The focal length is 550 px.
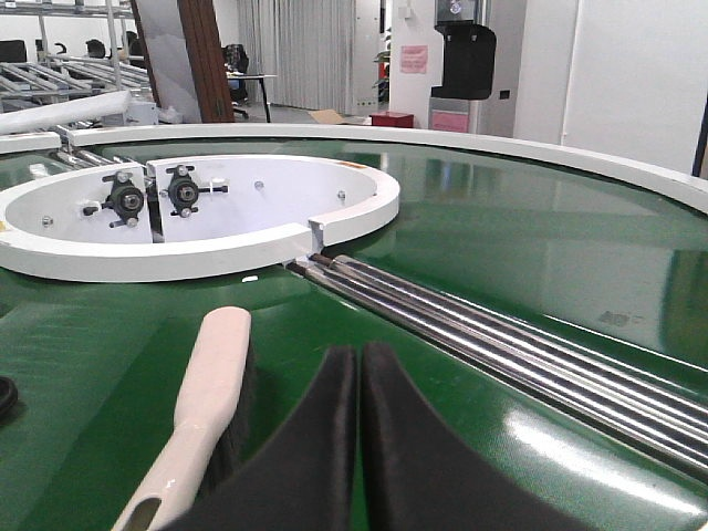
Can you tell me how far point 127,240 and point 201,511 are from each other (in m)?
1.074

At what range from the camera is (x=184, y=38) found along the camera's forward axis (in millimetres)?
1959

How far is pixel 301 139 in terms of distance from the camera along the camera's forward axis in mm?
1677

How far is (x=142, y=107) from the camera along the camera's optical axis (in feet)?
6.425

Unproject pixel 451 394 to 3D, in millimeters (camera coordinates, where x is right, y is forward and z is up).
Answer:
(75, 426, -114)

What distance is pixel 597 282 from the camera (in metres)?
0.635

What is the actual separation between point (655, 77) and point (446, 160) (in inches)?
95.80

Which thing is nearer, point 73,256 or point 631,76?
point 73,256

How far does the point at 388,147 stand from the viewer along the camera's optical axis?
5.068 feet

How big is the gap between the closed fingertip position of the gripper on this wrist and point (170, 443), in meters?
0.195

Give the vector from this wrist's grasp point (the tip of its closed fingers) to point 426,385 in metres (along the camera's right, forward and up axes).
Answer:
(0.057, 0.316, -0.080)

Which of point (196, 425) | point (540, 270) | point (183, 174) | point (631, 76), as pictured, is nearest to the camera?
point (196, 425)

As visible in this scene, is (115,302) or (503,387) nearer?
(503,387)

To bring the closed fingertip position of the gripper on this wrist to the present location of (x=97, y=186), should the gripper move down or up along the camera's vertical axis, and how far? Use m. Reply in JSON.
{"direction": "up", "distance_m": 0.140}

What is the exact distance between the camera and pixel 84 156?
1355 millimetres

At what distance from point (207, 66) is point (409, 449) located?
2.108 metres

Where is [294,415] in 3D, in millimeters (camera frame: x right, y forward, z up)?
(-9, 85, -26)

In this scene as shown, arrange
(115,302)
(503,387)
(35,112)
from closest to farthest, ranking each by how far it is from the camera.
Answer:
(503,387), (115,302), (35,112)

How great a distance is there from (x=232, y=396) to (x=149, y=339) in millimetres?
205

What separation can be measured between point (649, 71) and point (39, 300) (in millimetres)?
3421

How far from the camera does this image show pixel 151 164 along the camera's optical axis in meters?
1.078

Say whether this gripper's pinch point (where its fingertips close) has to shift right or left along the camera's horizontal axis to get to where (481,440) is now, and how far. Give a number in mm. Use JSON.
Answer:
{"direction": "right", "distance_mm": 87}

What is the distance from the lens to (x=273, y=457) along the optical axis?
7.4 cm

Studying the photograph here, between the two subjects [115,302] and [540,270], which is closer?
[115,302]

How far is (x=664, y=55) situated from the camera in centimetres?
307.3

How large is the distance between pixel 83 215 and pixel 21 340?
0.516 meters

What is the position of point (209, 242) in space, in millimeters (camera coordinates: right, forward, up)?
(-170, 643, 5)
